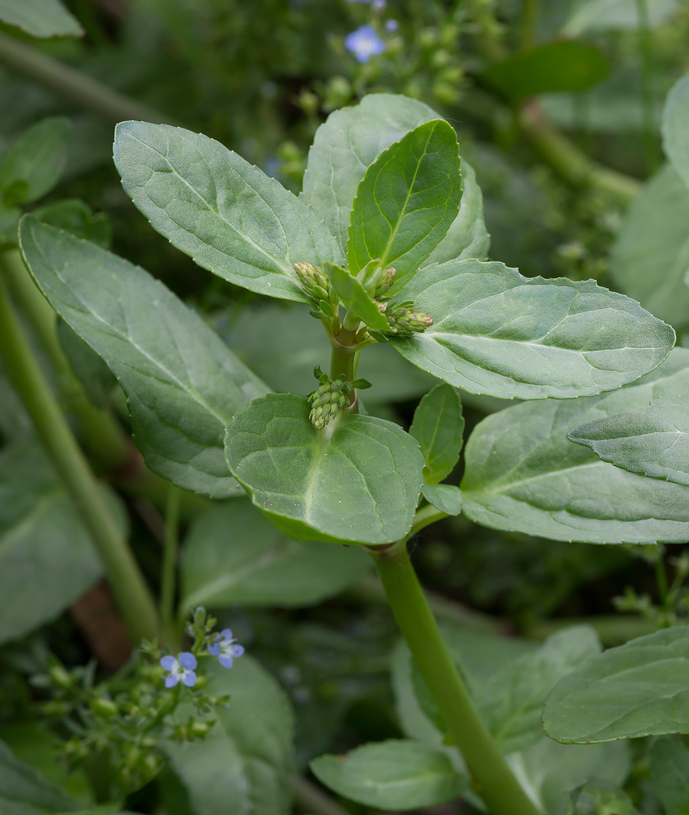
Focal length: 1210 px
How about the small green leaflet at [527, 333], does it exceed 0.29 inches across? Format: JSON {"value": true}
how big is the small green leaflet at [527, 333] lengthwise
In inches, please. Format: JSON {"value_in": 1.6}
Next, the distance between the small green leaflet at [527, 333] and the green leaf at [148, 355]. In inches, please. Format: JSON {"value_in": 2.5}
